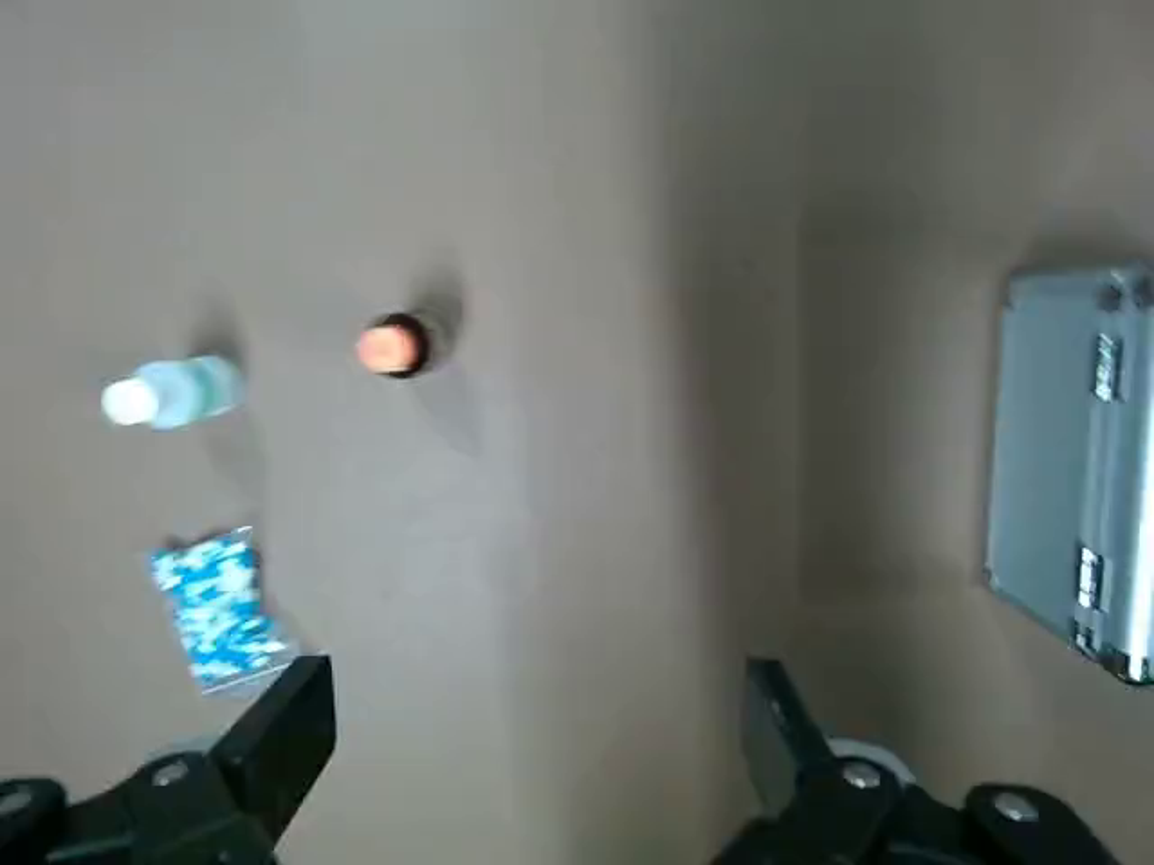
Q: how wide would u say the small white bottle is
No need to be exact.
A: I'd say 2 inches.
